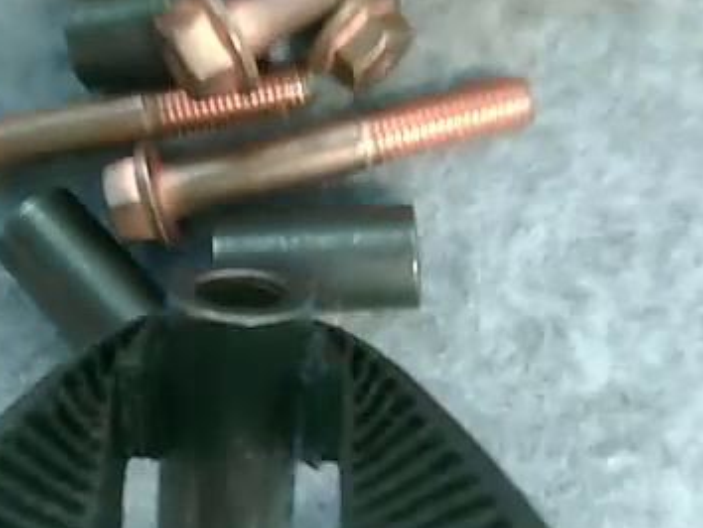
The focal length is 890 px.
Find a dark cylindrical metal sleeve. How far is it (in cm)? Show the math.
Pixel: (74, 270)
Opposite edges: (36, 303), (111, 238)
Size in the image = sqrt((111 - 36)^2 + (303 - 238)^2) = 99 px
Real size ≈ 1.7 cm
Depth = focal length * real size / size in the image = 890 * 1.7 / 99 = 15.3 cm
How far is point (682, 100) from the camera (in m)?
0.154
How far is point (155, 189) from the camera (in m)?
0.152
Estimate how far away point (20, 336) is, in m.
0.169
